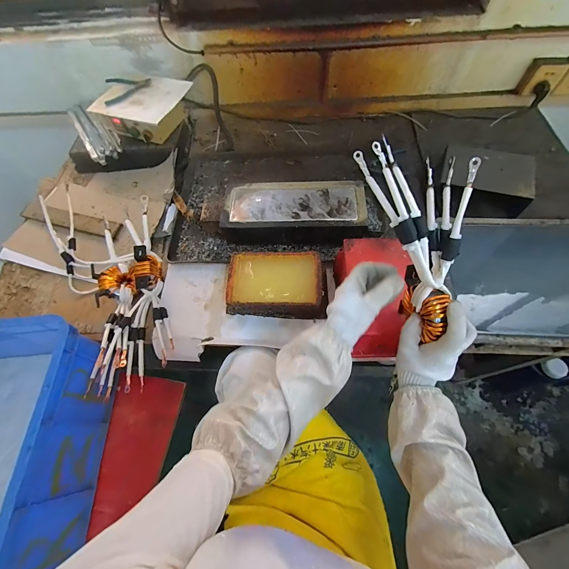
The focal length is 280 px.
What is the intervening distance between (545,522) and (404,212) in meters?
1.449

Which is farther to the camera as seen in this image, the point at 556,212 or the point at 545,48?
the point at 545,48

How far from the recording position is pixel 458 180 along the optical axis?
717 mm

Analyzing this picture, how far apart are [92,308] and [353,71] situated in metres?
1.009

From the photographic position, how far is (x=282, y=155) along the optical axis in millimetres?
871

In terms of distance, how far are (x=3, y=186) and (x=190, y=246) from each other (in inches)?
43.92

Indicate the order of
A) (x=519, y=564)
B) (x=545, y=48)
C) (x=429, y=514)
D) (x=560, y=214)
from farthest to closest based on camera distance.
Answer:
(x=545, y=48) → (x=560, y=214) → (x=429, y=514) → (x=519, y=564)

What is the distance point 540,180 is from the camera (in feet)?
2.450

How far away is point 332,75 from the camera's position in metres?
0.866

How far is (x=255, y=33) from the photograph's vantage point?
769 mm

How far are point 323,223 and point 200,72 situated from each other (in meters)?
0.704

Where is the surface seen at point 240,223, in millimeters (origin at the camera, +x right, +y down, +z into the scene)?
(-104, -143, 652)

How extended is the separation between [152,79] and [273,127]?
0.385 m

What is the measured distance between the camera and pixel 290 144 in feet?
2.940

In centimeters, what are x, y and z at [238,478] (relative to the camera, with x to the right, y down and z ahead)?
(-5.7, 24.0, 34.5)

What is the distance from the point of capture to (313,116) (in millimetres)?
965

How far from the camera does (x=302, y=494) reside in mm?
422

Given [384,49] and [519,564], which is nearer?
[519,564]

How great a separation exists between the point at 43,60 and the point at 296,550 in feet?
4.723

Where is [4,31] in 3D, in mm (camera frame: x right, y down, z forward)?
(-876, -794, 876)

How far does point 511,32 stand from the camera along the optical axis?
29.95 inches

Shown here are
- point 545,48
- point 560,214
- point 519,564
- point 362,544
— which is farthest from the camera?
point 545,48
